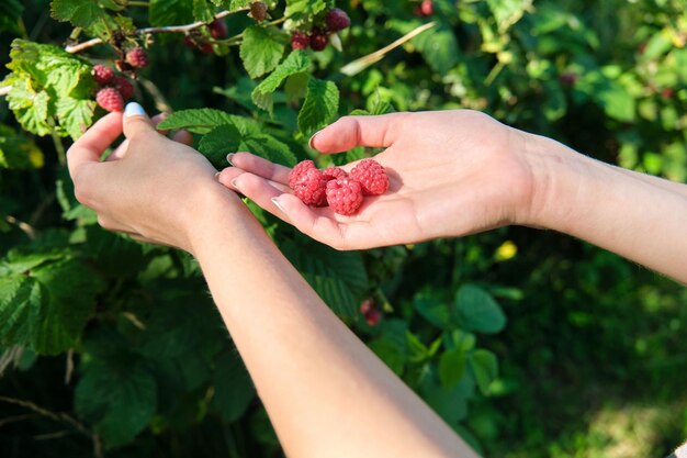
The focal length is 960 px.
The ripe raspberry near (308,183) width (centimetres)? Approx. 2.2 centimeters.
distance from camera to the ripe raspberry near (308,183) (centimetres)? Approx. 43.7 centimeters.
